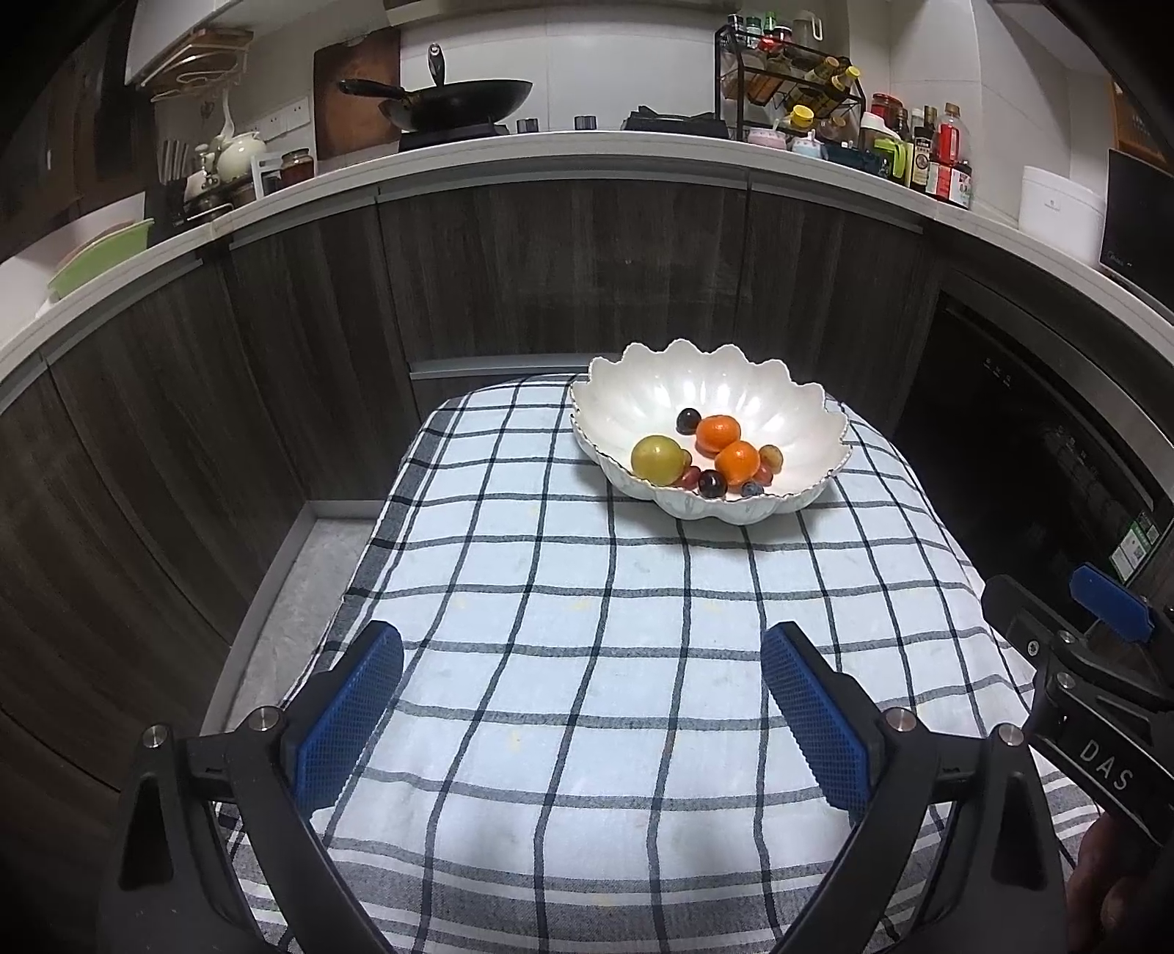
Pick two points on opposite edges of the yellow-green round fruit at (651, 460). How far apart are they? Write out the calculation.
True size ~ 4.7 cm
Edge pixels: (631, 460), (683, 460)
Size in pixels = 683 - 631 = 52 px
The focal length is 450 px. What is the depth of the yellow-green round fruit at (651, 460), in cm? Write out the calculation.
Depth = focal length * true size / size in pixels = 450 * 4.7 / 52 = 40.7 cm
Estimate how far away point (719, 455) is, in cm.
40.9
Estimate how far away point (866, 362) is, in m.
0.727
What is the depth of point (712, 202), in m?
0.567
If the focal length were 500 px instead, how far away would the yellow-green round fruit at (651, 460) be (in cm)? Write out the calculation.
Depth = focal length * true size / size in pixels = 500 * 4.7 / 52 = 45.2 cm
